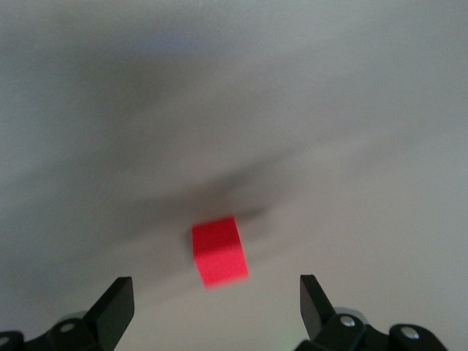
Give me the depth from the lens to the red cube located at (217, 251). Approximately 20 cm.
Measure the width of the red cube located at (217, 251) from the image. That'd be about 4 cm.
